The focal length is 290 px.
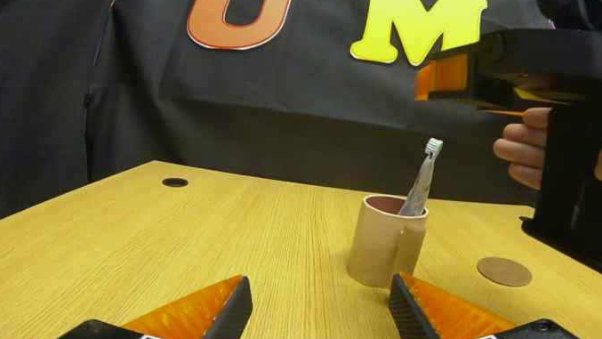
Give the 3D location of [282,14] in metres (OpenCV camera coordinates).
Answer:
(-0.053, -0.422, 0.591)

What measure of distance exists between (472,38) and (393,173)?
0.445 m

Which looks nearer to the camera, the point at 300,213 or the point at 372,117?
the point at 300,213

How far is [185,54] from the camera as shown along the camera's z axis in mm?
612

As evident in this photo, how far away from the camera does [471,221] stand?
0.503 metres

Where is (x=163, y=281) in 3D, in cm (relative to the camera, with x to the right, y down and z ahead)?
(-13.4, 12.1, 23.1)

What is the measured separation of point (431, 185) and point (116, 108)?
85.2cm

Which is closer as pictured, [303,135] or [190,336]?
[190,336]

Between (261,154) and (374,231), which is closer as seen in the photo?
(374,231)

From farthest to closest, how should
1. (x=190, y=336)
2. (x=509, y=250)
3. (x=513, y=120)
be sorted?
(x=513, y=120)
(x=509, y=250)
(x=190, y=336)

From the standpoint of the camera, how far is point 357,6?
56.8 centimetres

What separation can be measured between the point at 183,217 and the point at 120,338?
33.6 cm

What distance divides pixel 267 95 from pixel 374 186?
34.9cm

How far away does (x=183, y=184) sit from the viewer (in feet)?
1.748

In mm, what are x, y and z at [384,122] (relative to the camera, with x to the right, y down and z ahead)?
(187, -121, 610)

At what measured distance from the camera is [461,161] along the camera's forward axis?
0.620 m

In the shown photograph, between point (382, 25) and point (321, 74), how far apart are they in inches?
8.04

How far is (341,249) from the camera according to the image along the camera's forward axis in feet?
1.175

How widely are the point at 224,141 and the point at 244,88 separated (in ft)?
0.489

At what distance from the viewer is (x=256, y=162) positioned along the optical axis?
0.663 m

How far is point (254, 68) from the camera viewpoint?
0.613 m

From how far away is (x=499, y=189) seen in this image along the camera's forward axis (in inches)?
25.05

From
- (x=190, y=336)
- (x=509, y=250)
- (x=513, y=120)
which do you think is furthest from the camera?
(x=513, y=120)
